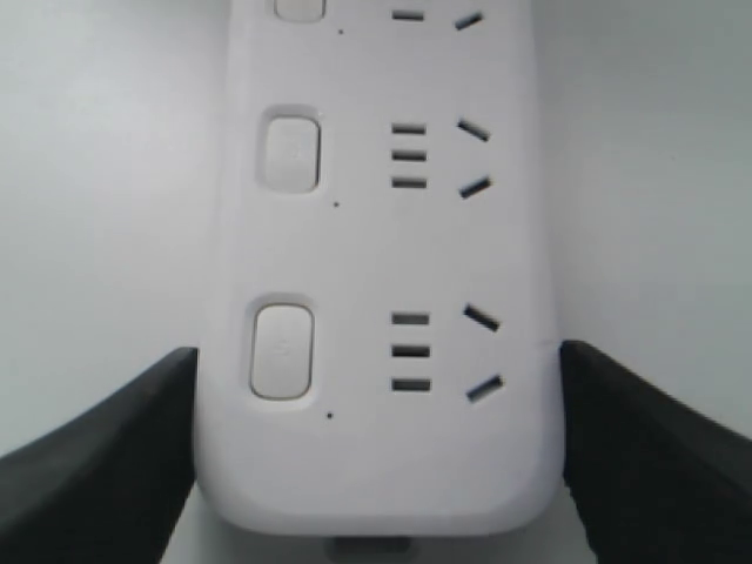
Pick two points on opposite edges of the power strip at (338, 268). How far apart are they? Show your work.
Real size: about 6.2 cm
Edges: (216, 268), (549, 268)
Apparent size = 549 - 216 = 333 px
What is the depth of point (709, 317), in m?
0.145
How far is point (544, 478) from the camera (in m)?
0.098
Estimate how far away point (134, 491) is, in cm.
8.7
